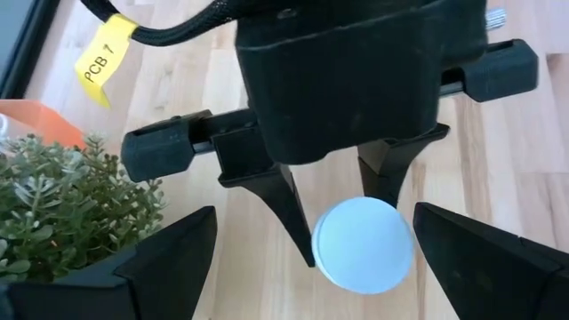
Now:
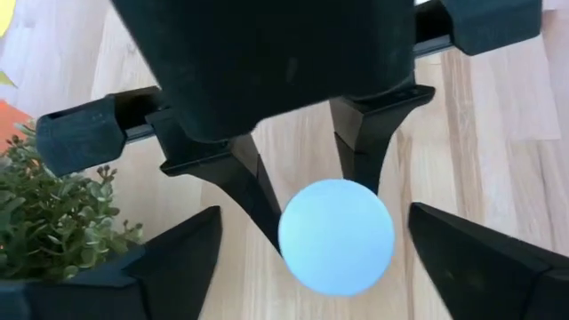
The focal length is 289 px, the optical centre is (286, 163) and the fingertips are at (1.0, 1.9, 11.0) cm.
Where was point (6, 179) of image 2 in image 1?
[78, 183]
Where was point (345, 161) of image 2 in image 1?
[367, 182]
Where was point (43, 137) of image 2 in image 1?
[129, 150]
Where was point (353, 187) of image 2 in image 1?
[377, 203]
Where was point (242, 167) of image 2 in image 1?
[284, 184]
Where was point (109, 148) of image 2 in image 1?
[180, 162]
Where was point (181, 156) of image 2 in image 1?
[236, 171]
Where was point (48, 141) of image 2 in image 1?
[133, 154]
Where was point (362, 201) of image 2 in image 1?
[384, 215]
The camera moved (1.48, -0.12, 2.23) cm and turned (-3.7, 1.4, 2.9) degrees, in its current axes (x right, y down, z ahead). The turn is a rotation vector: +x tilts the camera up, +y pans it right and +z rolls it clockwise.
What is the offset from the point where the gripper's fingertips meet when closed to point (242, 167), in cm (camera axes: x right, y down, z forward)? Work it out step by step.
Match in image 1: (284, 184)
Lens distortion: small
Without the rotation = (284, 184) rotated by (3.7, -1.4, -2.9) degrees = (278, 166)
Parallax in x = 278 - 242 = 36 px
Pixels from centre = 278 - 286 = -8 px
Depth = (focal length · move right - pixels from centre · move ahead) / parallax = (289 · 1.48 - (-8) · 2.23) / 36 = (427.72 - (-17.84)) / 36 = 445.56 / 36 = 12.4 cm
Right of the camera = (x - centre x) · depth / focal length = (242 - 286) · 12.4 / 289 = -1.9 cm
Down from the camera = (y - centre y) · depth / focal length = (167 - 163) · 12.4 / 289 = 0.2 cm
From the fingertips = (right, down, depth) - fingertips = (-1.9, 0.2, 12.4) - (1.0, 1.9, 11.0) = (-2.9, -1.7, 1.4) cm
Is that point where the fingertips would close? no
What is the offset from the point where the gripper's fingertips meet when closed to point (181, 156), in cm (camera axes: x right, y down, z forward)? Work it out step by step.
Match in image 1: (236, 171)
Lens distortion: small
Without the rotation = (236, 171) rotated by (3.7, -1.4, -2.9) degrees = (229, 155)
Parallax in x = 229 - 181 = 48 px
Pixels from centre = 229 - 286 = -57 px
Depth = (focal length · move right - pixels from centre · move ahead) / parallax = (289 · 1.48 - (-57) · 2.23) / 48 = (427.72 - (-127.11)) / 48 = 554.83 / 48 = 11.6 cm
Right of the camera = (x - centre x) · depth / focal length = (181 - 286) · 11.6 / 289 = -4.2 cm
Down from the camera = (y - centre y) · depth / focal length = (156 - 163) · 11.6 / 289 = -0.3 cm
From the fingertips = (right, down, depth) - fingertips = (-4.2, -0.3, 11.6) - (1.0, 1.9, 11.0) = (-5.2, -2.2, 0.6) cm
Is that point where the fingertips would close? no
